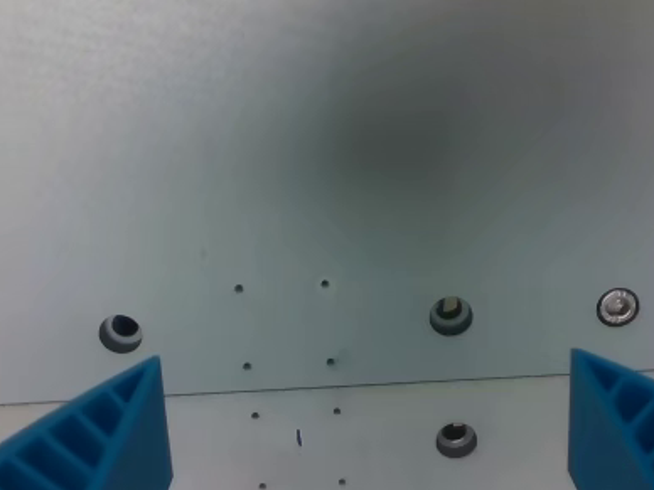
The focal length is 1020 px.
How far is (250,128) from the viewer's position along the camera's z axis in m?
0.407

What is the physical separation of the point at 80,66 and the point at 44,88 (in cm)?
1.7

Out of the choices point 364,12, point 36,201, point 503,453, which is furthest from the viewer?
point 503,453

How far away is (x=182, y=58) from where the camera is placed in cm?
39.7

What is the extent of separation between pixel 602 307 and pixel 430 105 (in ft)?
0.382

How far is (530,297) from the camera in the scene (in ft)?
1.417

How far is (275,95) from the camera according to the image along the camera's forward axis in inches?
15.83

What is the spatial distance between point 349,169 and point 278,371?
0.320ft

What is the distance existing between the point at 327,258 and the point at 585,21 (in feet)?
0.452

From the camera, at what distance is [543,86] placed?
39.9 cm

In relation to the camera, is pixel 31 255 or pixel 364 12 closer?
pixel 364 12

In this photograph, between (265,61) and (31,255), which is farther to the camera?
(31,255)

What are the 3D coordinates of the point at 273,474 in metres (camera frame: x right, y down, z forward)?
(-0.025, 0.106, 0.465)

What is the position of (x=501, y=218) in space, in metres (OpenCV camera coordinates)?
(0.072, -0.011, 0.419)

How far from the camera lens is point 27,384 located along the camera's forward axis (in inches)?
17.76

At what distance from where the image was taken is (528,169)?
0.411 metres

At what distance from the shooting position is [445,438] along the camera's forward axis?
458 mm

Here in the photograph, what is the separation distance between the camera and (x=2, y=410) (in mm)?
456

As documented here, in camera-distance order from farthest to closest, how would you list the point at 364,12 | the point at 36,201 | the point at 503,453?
1. the point at 503,453
2. the point at 36,201
3. the point at 364,12

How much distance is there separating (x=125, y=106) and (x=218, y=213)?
55 millimetres

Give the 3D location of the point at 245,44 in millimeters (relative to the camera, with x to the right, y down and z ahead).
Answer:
(-31, -76, 395)

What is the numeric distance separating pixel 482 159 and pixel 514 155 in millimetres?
13

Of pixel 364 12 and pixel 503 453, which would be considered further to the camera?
pixel 503 453
